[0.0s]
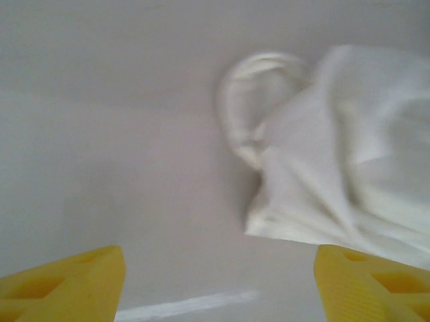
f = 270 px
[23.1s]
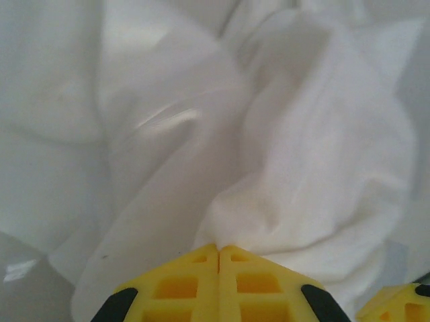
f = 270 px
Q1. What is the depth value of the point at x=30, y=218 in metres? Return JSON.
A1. {"estimate_m": 0.123}

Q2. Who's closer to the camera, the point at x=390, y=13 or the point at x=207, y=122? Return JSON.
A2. {"estimate": "point at x=207, y=122"}

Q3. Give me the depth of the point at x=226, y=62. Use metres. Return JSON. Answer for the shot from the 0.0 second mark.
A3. {"estimate_m": 0.250}

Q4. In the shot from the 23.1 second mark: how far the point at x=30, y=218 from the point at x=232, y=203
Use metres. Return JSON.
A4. {"estimate_m": 0.095}

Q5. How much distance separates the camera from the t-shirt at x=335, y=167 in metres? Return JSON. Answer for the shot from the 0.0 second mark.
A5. {"estimate_m": 0.216}

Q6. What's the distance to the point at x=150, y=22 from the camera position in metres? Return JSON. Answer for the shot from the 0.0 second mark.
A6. {"estimate_m": 0.223}

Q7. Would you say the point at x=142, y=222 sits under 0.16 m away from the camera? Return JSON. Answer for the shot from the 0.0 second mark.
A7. {"estimate": false}

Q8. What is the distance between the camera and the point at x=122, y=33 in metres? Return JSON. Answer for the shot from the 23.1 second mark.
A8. {"estimate_m": 0.127}

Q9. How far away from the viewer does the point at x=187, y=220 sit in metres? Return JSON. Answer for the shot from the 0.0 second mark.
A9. {"estimate_m": 0.226}

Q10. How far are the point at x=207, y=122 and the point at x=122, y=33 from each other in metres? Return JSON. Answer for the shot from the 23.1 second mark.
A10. {"estimate_m": 0.062}

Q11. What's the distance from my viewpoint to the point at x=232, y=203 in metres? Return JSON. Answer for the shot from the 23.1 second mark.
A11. {"estimate_m": 0.108}

